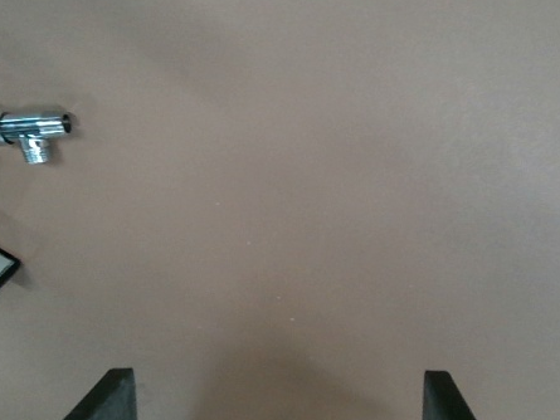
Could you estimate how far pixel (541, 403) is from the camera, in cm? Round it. 47
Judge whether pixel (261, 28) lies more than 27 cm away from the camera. Yes.
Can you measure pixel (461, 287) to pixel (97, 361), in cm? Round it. 34
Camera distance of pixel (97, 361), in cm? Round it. 47
